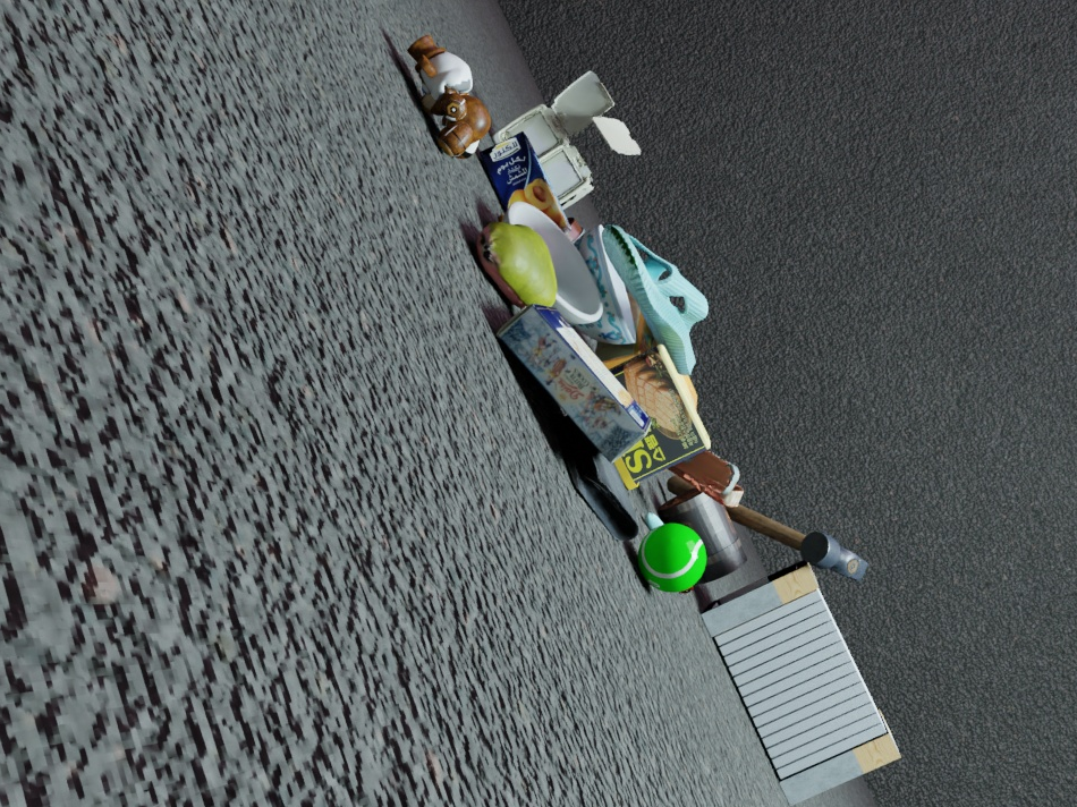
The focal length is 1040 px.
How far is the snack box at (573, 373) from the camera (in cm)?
91.8
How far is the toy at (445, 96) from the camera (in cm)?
103.0
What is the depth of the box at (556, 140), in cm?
146.8
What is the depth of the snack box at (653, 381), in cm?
136.0
